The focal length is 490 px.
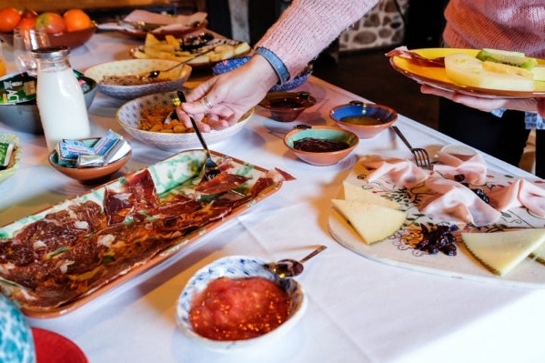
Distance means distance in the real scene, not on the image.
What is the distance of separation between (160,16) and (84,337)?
1.96m

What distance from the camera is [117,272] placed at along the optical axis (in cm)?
67

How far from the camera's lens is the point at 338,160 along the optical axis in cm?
101

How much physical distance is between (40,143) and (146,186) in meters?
0.45

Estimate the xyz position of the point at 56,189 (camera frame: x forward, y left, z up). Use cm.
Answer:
(100, 43, -2)

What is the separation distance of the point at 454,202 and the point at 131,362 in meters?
0.55

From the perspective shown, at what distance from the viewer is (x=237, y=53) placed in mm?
1648

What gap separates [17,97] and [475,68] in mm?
1043

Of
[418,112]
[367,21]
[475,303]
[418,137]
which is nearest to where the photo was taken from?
[475,303]

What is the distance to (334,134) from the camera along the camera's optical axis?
107 cm

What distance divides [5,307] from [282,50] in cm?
87

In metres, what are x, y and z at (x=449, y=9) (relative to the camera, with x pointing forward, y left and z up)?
(1.33, -0.49, 0.47)

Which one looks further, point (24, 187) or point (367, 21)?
point (367, 21)

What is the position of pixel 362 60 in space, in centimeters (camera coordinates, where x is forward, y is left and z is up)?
(498, -92, 124)

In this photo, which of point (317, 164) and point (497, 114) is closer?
point (317, 164)

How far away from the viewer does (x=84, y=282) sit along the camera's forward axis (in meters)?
0.71

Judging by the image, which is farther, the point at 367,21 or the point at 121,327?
the point at 367,21

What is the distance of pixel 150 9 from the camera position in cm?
273

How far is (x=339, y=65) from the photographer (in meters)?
4.82

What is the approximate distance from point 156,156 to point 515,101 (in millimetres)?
760

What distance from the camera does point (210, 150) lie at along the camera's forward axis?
1041mm

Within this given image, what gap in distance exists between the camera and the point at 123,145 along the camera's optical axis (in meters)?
1.01

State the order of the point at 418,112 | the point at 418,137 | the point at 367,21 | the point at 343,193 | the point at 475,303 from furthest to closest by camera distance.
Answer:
the point at 367,21 > the point at 418,112 > the point at 418,137 > the point at 343,193 > the point at 475,303
